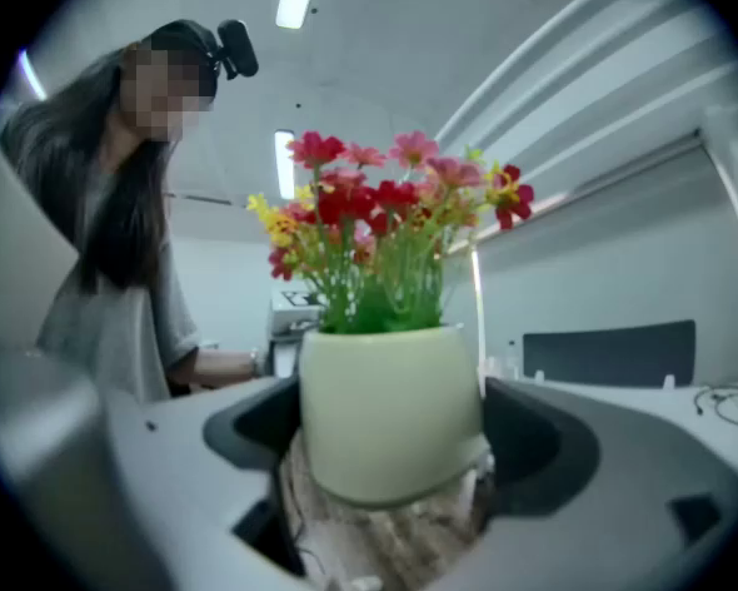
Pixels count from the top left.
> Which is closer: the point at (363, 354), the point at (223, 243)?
Between the point at (363, 354) and the point at (223, 243), the lens is nearest to the point at (363, 354).
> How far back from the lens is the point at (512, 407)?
Relative to the camera, the point at (512, 407) sits at a depth of 0.065 metres.
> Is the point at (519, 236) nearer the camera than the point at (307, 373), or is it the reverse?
Out of the point at (519, 236) and the point at (307, 373), closest to the camera is the point at (307, 373).
